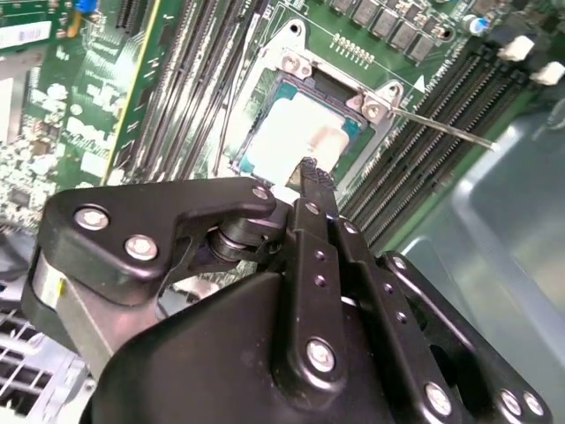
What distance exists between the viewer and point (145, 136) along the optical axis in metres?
0.184

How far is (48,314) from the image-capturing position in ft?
0.248

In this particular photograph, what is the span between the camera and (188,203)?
0.090 metres

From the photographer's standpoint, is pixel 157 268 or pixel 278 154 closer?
pixel 157 268

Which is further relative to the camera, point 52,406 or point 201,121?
point 52,406

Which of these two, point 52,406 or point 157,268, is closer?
point 157,268

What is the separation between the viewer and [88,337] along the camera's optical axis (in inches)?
2.54

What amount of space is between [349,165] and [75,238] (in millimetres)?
153

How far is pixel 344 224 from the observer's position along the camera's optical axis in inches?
4.94

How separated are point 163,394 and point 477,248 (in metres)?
0.163

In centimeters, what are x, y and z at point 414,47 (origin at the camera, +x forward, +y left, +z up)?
(15.5, -6.0, 7.3)

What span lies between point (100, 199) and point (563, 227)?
0.162m

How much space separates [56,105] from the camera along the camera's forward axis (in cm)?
18.1

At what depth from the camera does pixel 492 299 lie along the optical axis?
0.149 m

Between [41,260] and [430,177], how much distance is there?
7.24 inches

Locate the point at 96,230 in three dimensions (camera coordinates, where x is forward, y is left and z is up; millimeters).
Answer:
(67, 36, -4)

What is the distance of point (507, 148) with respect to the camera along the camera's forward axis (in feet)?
0.592

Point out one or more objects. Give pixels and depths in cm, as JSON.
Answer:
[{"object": "cpu", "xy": [291, 133], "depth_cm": 17.8}, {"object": "thin lever", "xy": [442, 130], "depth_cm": 18.1}]
